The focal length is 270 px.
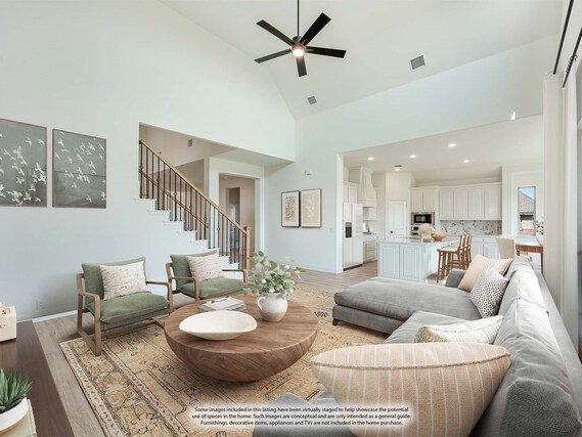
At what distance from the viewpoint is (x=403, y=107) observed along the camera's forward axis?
5032 mm

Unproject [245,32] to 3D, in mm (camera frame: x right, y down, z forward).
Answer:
(-776, -3274, 4849)

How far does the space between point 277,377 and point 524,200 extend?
25.5ft

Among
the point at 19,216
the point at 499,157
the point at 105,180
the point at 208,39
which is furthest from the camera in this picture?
the point at 499,157

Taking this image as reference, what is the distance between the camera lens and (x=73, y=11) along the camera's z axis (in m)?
3.67

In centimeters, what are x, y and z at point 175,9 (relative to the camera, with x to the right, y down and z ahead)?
(-184, -335, 448)

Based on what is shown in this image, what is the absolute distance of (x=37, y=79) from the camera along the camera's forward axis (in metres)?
3.43

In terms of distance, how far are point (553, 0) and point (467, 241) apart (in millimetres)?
3714

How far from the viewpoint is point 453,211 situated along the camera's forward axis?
26.4 ft

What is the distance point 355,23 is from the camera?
4.34 metres

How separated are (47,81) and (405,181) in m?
8.48

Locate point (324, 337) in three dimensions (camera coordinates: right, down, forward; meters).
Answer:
(0.36, 1.22, 2.81)

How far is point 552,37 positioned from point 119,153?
6258mm

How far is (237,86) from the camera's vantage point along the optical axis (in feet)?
18.3

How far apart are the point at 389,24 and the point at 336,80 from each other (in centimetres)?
141

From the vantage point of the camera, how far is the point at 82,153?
12.3ft

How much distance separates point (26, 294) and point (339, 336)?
368 cm

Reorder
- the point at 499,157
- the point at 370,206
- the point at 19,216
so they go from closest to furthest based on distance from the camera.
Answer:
the point at 19,216
the point at 499,157
the point at 370,206

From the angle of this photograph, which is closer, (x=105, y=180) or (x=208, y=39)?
(x=105, y=180)

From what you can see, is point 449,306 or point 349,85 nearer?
point 449,306

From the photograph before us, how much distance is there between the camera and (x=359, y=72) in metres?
5.12

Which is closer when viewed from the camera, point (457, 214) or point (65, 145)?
point (65, 145)

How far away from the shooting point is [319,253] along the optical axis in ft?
21.1
